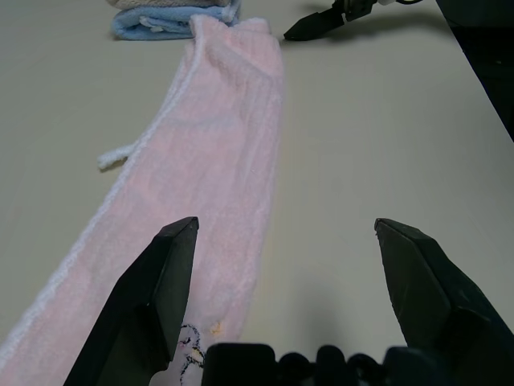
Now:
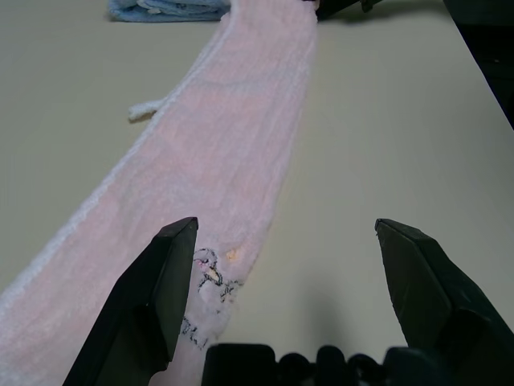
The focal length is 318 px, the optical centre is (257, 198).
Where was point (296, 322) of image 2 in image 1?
[296, 328]
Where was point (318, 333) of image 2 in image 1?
[317, 338]
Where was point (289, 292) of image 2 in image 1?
[289, 299]
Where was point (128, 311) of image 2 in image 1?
on the gripper
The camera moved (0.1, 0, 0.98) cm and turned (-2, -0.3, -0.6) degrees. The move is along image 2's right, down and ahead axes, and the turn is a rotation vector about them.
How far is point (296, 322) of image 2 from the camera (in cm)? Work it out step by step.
Same point in image 1: (296, 328)
Lens distortion: small
Without the rotation = (296, 328) rotated by (2, 0.3, 0.6) degrees = (296, 316)
Shift in y = 316 - 322 = -6 px, too small to triangulate
Depth ≈ 17.2 cm
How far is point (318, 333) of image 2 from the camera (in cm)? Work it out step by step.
Same point in image 1: (317, 338)
Lens distortion: small
Without the rotation = (317, 338) rotated by (2, 0.3, 0.6) degrees = (316, 326)
Shift in y = 326 - 333 = -7 px, too small to triangulate
Depth ≈ 16.8 cm
